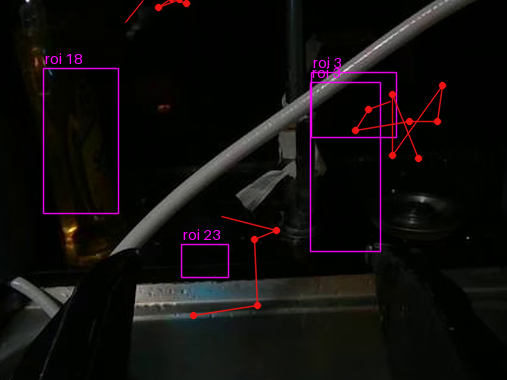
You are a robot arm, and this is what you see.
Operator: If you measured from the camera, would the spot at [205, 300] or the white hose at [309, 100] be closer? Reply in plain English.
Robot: The white hose at [309, 100] is closer.
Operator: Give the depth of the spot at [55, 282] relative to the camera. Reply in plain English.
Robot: About 0.41 meters.
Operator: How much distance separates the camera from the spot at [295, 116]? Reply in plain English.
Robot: That's 0.29 meters.
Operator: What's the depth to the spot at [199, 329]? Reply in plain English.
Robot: The spot at [199, 329] sits about 0.39 meters away.
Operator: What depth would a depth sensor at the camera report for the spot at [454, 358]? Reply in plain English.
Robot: 0.07 meters from the camera.
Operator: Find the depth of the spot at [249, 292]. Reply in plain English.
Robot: Roughly 0.39 meters from the viewpoint.
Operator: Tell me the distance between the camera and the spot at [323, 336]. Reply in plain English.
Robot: Somewhere near 0.39 meters.
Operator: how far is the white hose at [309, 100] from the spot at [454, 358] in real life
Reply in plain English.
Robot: About 0.23 meters.
